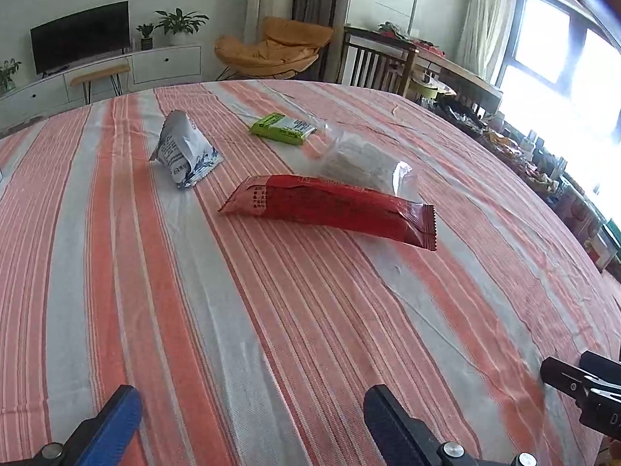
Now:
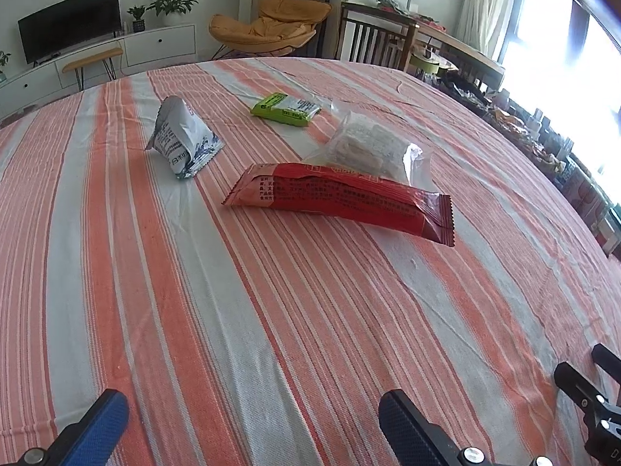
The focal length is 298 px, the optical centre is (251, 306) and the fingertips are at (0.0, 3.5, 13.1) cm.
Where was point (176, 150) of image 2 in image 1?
[178, 161]
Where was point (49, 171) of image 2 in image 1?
[57, 176]
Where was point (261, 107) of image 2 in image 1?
[259, 125]
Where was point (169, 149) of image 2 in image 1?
[171, 160]
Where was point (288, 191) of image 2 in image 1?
[279, 199]
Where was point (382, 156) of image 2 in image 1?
[370, 171]
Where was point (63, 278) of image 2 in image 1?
[66, 273]
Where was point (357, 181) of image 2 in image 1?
[343, 191]
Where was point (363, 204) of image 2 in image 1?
[349, 212]
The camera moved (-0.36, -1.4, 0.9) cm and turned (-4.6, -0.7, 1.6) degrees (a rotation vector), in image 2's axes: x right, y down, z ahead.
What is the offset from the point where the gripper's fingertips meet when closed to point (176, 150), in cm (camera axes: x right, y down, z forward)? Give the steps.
In image 1: (178, 161)
Lens distortion: too large to triangulate
Depth by eye ≈ 18.0 cm
Right of the camera ≈ -5.2 cm
Down from the camera ≈ -10.7 cm
From the fingertips = (right, down, depth) − fingertips = (-5.2, -10.7, 18.0) − (0.0, 3.5, 13.1) = (-5.2, -14.2, 4.9) cm
Would the fingertips close on that exact spot? no
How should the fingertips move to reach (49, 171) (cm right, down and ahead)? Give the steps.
In image 1: (57, 176)
Lens distortion: too large to triangulate
Depth by eye ≈ 20.6 cm
Right of the camera ≈ -18.5 cm
Down from the camera ≈ -12.4 cm
From the fingertips = (right, down, depth) − fingertips = (-18.5, -12.4, 20.6) − (0.0, 3.5, 13.1) = (-18.5, -15.9, 7.5) cm
Would the fingertips close on that exact spot? no
